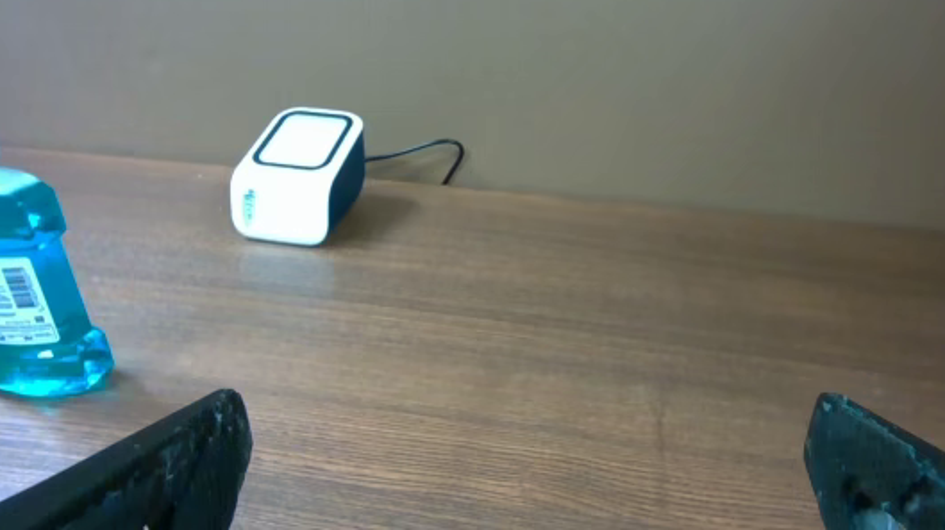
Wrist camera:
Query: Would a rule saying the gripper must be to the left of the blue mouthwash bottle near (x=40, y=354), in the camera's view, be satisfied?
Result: no
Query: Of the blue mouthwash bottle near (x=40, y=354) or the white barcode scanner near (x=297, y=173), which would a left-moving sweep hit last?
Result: the blue mouthwash bottle
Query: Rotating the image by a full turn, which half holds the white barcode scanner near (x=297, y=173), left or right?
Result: left
